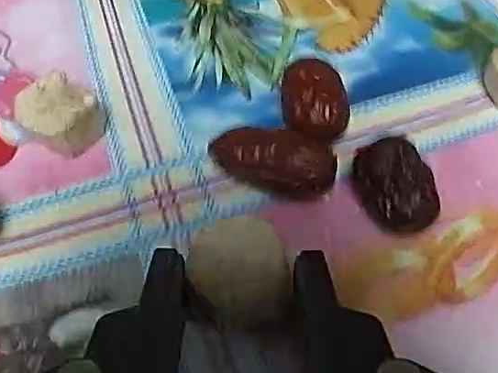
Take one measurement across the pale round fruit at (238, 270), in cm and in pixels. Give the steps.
Actual span ≈ 2.5 cm
Opposite edges: (228, 218), (251, 329)
Apparent span = √((251 − 228)² + (329 − 218)²) = 113 px
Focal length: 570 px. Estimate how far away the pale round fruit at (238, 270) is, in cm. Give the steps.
Depth = focal length × actual span ÷ apparent span = 570 × 2.5 ÷ 113 = 12.6 cm
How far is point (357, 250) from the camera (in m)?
0.130
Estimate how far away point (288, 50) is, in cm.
17.4
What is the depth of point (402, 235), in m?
0.132
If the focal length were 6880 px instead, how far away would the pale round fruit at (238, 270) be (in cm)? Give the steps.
Depth = focal length × actual span ÷ apparent span = 6880 × 2.5 ÷ 113 = 152.2 cm
